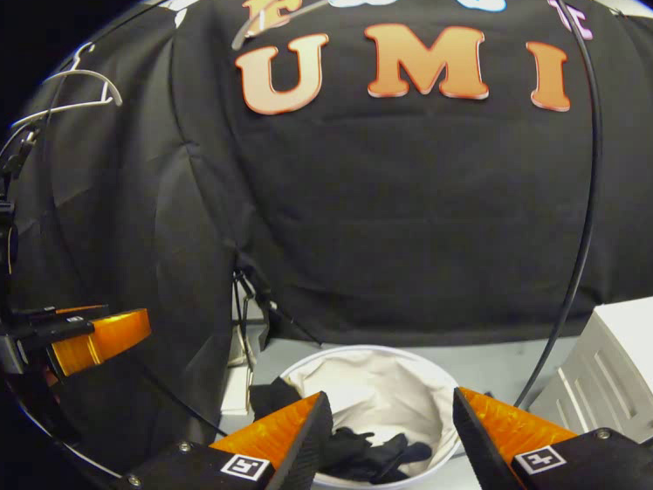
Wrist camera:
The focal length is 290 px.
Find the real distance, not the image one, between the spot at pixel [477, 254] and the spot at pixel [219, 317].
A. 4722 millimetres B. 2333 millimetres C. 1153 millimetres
C
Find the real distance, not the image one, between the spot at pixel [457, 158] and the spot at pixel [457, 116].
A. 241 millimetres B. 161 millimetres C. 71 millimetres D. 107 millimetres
B
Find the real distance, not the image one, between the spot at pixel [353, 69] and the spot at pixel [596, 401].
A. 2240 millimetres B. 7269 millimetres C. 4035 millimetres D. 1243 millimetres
D
